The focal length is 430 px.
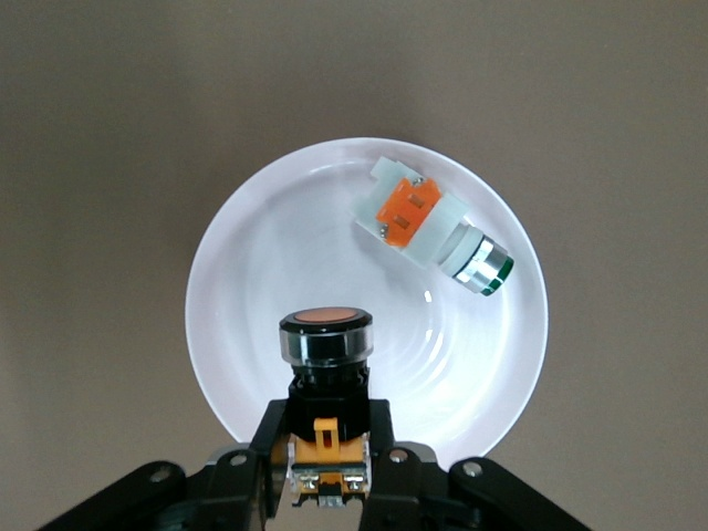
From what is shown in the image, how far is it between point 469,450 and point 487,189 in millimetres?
135

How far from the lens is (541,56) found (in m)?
0.22

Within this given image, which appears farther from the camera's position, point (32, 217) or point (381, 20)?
point (32, 217)

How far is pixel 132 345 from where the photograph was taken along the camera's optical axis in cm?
24.5

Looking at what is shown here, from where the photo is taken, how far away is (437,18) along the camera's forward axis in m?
0.22

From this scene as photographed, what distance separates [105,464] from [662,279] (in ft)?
1.08

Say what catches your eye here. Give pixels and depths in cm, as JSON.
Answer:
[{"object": "switch", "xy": [326, 352], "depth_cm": 15.0}, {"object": "plate", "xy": [267, 254], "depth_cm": 23.3}]

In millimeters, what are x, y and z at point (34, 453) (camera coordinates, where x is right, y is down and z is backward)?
(-192, 111, -254)

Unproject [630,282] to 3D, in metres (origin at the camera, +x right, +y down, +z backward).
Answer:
(0.145, 0.008, -0.225)

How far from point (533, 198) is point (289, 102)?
0.460 feet

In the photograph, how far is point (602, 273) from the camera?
0.23 meters

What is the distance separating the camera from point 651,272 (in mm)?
224

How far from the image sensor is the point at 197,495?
0.11 metres

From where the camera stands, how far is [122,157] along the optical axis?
0.24 m

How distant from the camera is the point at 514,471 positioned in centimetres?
23.7

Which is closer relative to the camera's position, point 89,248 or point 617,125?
point 617,125

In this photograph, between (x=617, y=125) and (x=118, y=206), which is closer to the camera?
(x=617, y=125)

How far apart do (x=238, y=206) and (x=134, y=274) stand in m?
0.08
